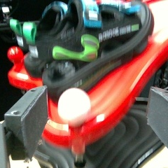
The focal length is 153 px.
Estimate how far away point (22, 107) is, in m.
0.075
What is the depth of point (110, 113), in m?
0.156
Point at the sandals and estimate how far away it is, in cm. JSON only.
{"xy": [88, 38], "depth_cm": 17.1}
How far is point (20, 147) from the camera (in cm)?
7.1
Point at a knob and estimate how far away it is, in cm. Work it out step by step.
Location: (73, 105)
Endpoints: (63, 120), (83, 91)
Apparent size = √((83 - 63)² + (120 - 91)²) = 35 px
Physical size ≈ 3.4 cm
Depth = focal length · physical size / apparent size = 153 · 3.4 / 35 = 14.9 cm
